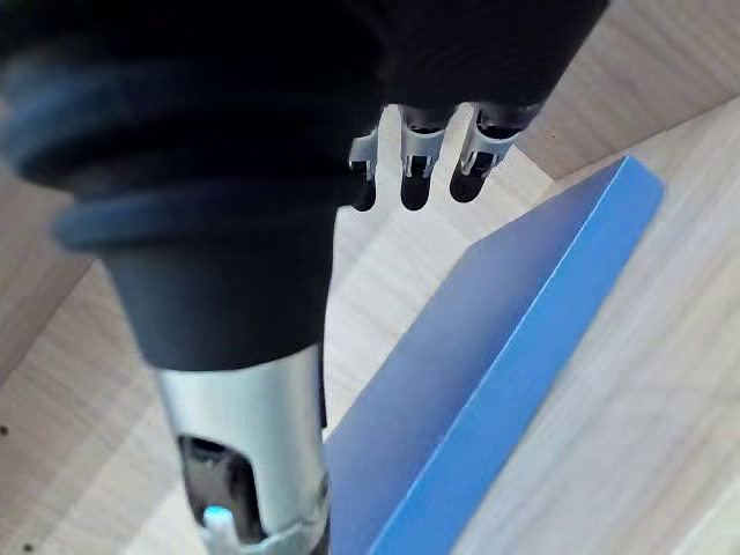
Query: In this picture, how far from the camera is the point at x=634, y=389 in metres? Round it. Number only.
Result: 0.17
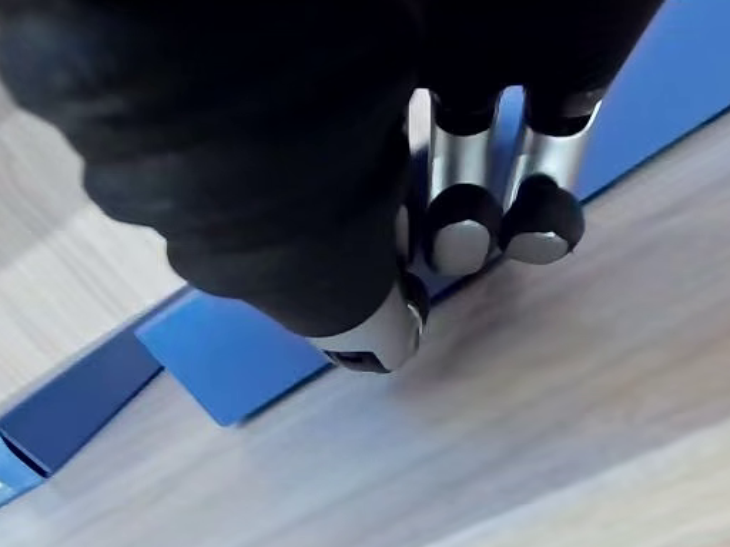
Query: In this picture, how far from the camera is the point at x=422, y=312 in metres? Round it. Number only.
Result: 0.11
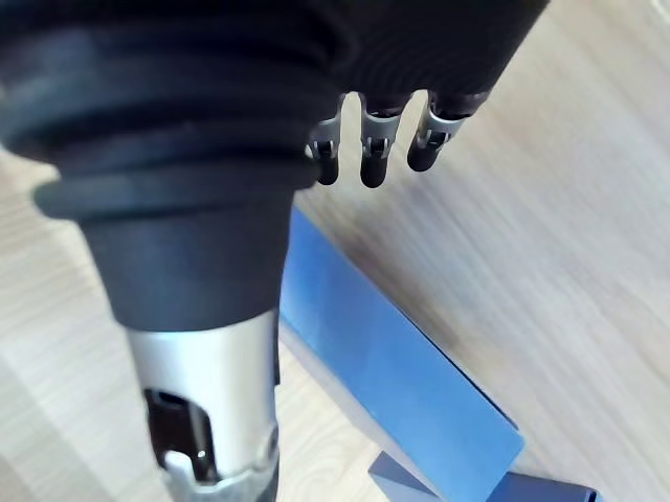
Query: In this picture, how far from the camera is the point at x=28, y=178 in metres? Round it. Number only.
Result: 0.32
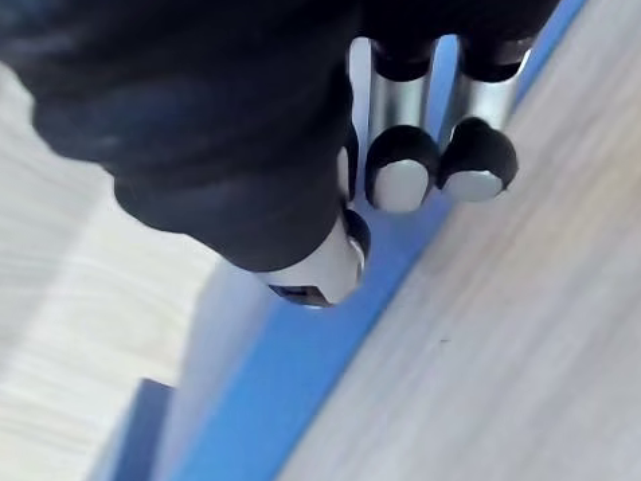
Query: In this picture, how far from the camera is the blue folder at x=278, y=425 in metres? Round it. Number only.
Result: 0.19
